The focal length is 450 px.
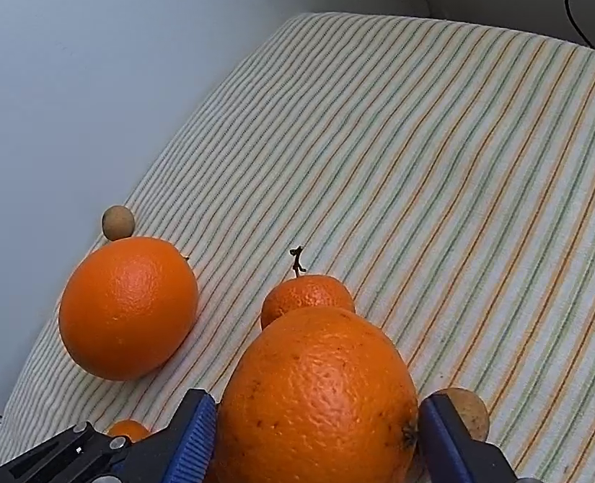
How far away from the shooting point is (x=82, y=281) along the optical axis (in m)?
0.191

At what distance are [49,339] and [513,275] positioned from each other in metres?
0.313

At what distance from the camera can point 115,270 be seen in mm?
190

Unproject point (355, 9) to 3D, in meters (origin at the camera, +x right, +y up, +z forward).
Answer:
(0.054, 0.229, 0.390)

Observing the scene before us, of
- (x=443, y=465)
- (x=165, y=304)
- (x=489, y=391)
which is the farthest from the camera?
(x=165, y=304)

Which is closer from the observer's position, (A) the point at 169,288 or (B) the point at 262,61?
(A) the point at 169,288

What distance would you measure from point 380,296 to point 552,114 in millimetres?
117

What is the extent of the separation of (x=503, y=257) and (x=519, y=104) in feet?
0.276

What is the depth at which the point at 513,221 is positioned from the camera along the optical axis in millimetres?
162

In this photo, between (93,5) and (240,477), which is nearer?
(240,477)

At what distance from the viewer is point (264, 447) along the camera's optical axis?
3.98 inches

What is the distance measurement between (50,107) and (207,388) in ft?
0.722

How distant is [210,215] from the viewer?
10.20 inches

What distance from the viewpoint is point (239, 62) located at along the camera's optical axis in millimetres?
347

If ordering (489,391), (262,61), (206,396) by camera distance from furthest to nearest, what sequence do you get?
(262,61) > (489,391) > (206,396)

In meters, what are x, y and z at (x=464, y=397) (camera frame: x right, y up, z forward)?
(0.053, -0.048, 0.126)

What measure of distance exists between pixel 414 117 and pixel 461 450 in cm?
17.3

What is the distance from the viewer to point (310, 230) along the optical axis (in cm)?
21.4

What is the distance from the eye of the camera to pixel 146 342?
0.189 meters

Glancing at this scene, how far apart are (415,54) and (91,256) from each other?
8.32 inches

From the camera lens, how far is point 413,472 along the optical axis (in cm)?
13.5

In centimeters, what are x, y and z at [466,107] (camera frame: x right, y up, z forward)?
(8.3, 6.8, 20.4)

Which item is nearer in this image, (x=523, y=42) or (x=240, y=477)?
(x=240, y=477)
